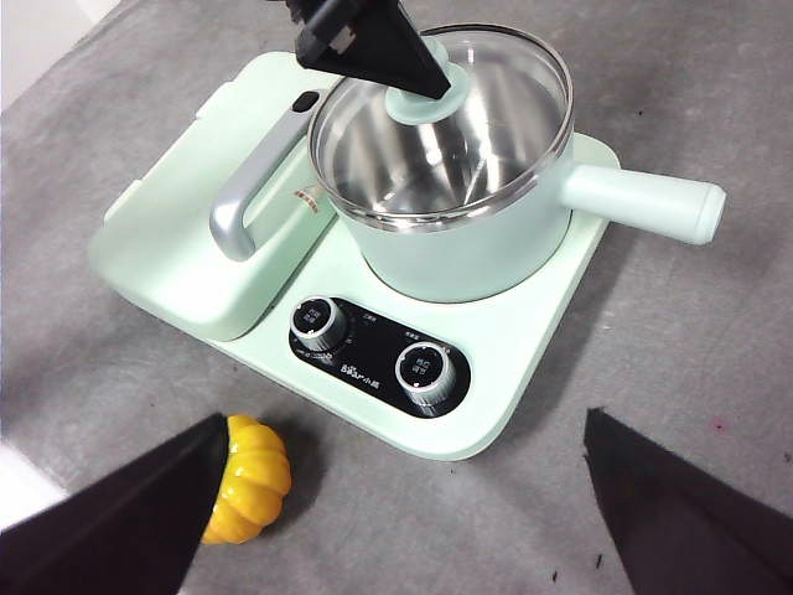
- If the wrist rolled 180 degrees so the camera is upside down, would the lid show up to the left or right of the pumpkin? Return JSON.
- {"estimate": "left"}
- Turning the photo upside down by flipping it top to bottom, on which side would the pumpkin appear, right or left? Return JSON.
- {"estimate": "left"}
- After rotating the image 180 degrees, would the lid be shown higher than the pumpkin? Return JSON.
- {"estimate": "no"}
